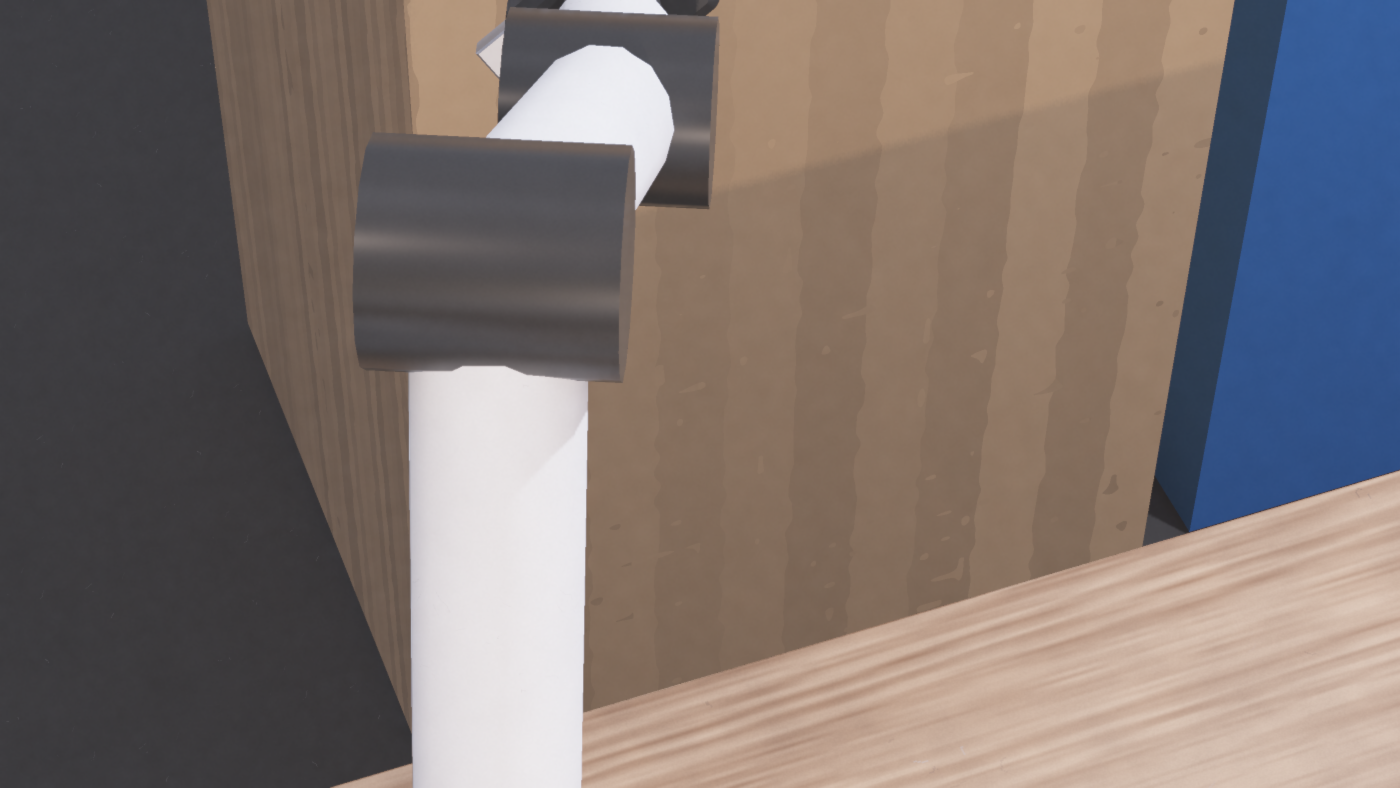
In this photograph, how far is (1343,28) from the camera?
2217 millimetres

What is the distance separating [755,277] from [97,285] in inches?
34.84

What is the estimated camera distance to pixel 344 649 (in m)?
2.49

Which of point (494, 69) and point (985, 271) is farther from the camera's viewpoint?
point (985, 271)

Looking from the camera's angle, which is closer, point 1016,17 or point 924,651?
point 924,651

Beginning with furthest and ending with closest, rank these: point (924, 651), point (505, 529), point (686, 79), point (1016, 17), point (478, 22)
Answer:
point (1016, 17) > point (478, 22) > point (924, 651) > point (686, 79) > point (505, 529)

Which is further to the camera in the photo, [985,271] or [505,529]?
[985,271]

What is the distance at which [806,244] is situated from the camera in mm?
2022

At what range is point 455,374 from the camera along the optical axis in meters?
1.00

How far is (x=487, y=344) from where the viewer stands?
0.99 metres

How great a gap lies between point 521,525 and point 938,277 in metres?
1.09

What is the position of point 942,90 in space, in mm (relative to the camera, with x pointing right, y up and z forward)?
(141, 177, 1969)

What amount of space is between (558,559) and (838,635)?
1296 millimetres

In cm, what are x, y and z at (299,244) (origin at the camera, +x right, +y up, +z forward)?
(-27.7, 10.3, 233.6)

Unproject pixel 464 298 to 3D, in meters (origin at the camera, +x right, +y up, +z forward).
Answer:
(-0.068, 0.028, 0.980)

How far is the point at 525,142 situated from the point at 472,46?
2.674 ft

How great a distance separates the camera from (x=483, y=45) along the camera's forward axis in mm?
1428

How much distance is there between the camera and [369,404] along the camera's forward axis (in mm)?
2227

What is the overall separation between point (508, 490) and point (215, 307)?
174.1 cm

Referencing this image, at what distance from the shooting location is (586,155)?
996 mm

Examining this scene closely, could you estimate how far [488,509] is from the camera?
3.354 feet

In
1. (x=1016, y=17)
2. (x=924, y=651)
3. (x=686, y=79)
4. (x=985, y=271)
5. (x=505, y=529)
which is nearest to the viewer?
(x=505, y=529)

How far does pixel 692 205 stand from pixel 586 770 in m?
0.23
